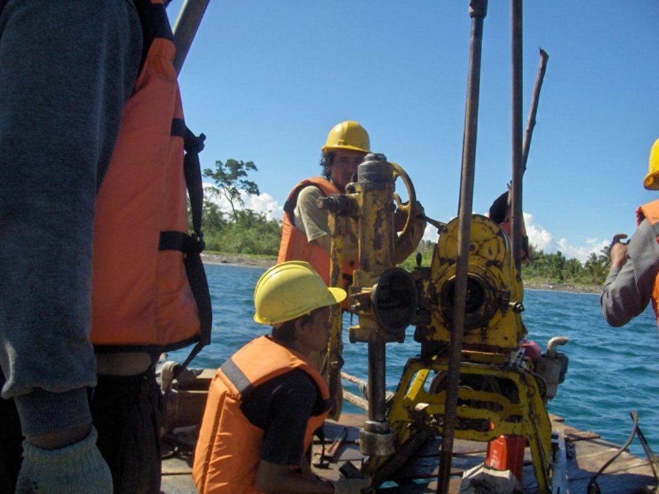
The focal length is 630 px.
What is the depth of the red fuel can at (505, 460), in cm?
339.5
